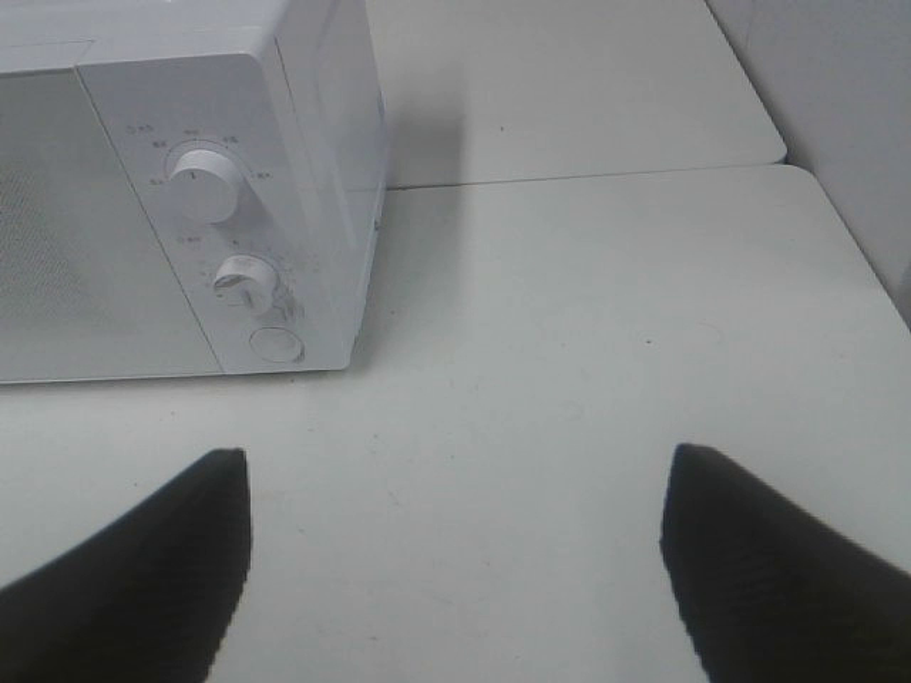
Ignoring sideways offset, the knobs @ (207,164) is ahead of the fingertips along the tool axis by 28 centimetres.
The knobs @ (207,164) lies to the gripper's left.
